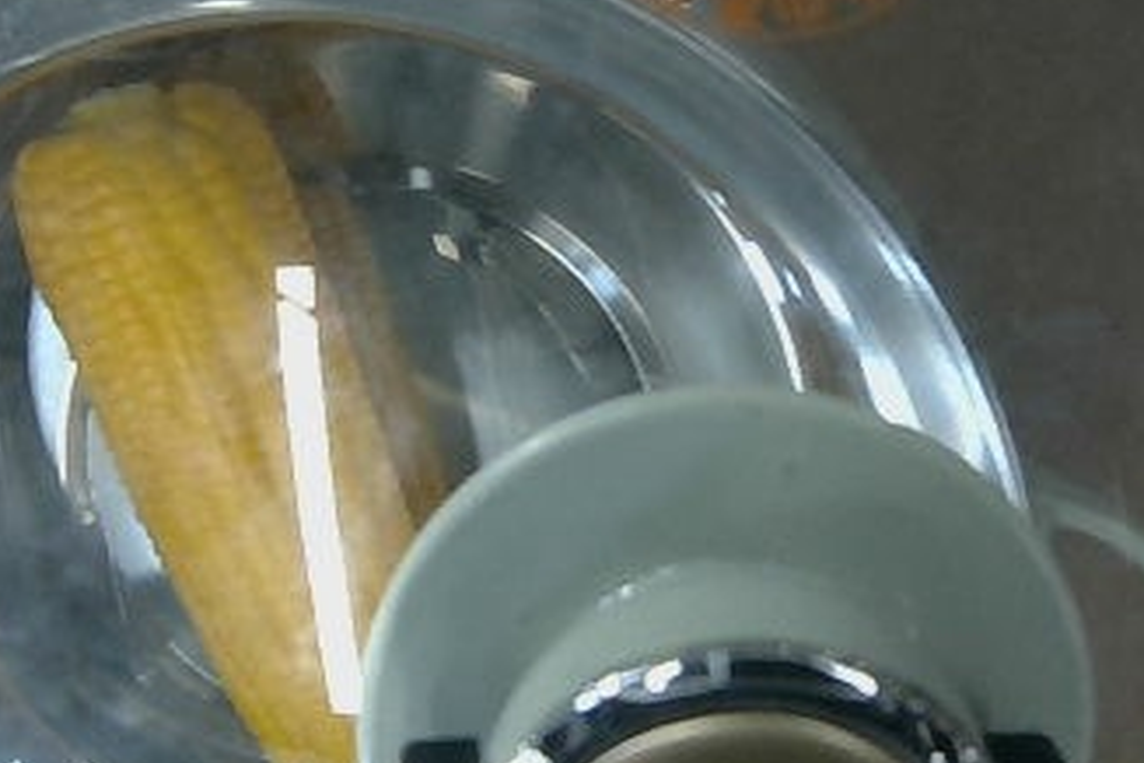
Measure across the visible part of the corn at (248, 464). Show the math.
Actual size ≈ 4.2 cm
Edges: (140, 514), (376, 407)
Apparent size = √((376 − 140)² + (514 − 407)²) = 259 px
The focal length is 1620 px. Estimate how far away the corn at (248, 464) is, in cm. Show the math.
Depth = focal length × actual size ÷ apparent size = 1620 × 4.2 ÷ 259 = 26.3 cm
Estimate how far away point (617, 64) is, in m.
0.24
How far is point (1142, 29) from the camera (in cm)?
38.5
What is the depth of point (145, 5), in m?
0.23
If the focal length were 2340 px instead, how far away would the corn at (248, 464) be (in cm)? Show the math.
Depth = focal length × actual size ÷ apparent size = 2340 × 4.2 ÷ 259 = 37.9 cm
